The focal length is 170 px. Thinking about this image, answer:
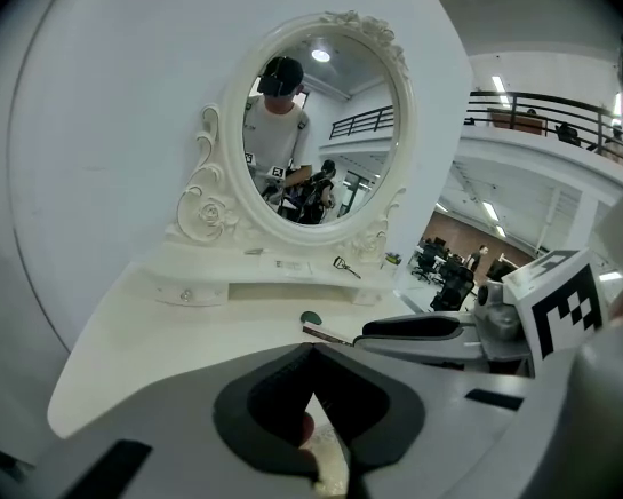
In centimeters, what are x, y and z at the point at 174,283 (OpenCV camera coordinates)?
(-27.8, 6.5, 29.2)

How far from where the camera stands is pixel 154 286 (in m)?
0.283

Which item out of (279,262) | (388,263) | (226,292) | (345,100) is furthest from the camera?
(345,100)

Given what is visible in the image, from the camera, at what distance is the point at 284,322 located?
389 mm

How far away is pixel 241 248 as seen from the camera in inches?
17.43

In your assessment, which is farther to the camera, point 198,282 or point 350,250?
point 350,250

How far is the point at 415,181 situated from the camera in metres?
0.569

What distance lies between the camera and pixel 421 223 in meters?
0.705

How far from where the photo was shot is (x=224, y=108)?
0.929 feet

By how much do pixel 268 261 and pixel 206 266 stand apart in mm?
153

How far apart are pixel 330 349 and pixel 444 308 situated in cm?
321.2

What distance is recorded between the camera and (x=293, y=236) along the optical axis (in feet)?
1.547

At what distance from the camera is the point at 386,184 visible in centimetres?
52.6

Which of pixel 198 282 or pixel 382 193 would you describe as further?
pixel 382 193

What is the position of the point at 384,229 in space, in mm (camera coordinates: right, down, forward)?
(263, -74, 595)

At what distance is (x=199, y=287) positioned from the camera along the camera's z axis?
31.8 cm

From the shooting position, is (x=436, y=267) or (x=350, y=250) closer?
(x=350, y=250)

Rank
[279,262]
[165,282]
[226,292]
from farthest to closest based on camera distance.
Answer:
[279,262], [226,292], [165,282]

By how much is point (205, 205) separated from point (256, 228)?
0.452 feet

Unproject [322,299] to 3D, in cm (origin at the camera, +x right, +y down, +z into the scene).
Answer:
(3.6, 15.7, 52.9)

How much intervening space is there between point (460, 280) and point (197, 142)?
11.262ft

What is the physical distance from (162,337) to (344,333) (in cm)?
40.6

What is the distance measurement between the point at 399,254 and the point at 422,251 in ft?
15.652
